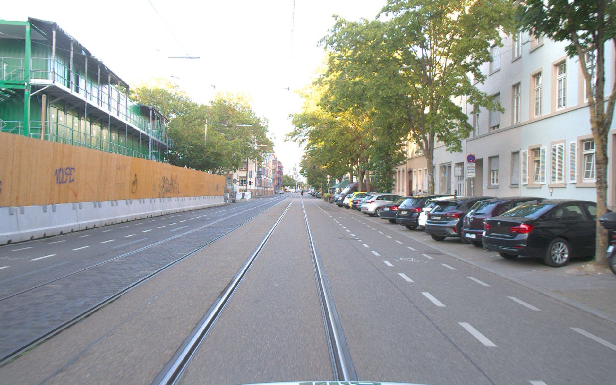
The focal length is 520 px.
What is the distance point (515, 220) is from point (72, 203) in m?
15.1

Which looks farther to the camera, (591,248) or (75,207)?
(75,207)

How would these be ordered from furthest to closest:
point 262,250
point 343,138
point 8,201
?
point 343,138
point 8,201
point 262,250

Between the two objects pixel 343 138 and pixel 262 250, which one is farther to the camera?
pixel 343 138

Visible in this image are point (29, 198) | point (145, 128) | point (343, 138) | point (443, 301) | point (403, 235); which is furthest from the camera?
point (145, 128)

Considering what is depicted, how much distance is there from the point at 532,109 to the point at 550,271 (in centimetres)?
1531

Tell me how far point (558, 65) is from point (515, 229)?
13331 millimetres

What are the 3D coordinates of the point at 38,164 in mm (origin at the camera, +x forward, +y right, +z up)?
(16408, -8682, 749)

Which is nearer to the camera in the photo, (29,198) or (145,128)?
(29,198)

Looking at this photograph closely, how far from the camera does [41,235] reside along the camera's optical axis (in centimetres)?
1643

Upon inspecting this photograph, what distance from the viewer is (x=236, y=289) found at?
8.34 m

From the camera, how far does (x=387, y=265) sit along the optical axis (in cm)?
1150

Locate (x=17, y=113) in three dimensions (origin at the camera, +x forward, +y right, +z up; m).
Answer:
(26.41, -15.09, 3.68)

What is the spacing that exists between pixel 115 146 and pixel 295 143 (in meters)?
17.4

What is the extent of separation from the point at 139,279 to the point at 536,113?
21139 mm

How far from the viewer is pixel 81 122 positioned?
31595 millimetres

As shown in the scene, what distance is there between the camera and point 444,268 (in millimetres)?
11600

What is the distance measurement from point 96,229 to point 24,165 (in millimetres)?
5794

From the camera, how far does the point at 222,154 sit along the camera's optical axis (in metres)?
63.3

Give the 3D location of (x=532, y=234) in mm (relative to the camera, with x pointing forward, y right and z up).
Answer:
(11683, 4939, -965)

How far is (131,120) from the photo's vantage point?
4002cm

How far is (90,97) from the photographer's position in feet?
110

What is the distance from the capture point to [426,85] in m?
26.2
